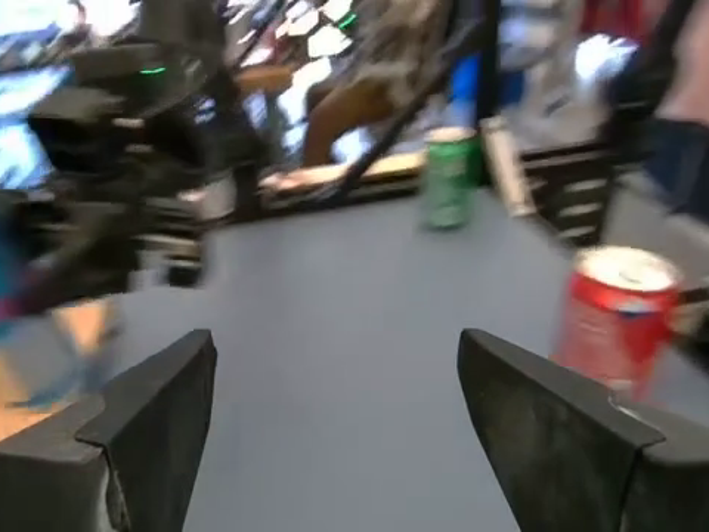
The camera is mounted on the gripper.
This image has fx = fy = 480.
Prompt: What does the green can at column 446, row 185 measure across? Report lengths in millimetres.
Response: 67

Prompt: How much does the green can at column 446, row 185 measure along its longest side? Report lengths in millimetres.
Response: 128

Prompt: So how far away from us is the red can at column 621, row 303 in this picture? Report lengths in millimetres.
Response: 310

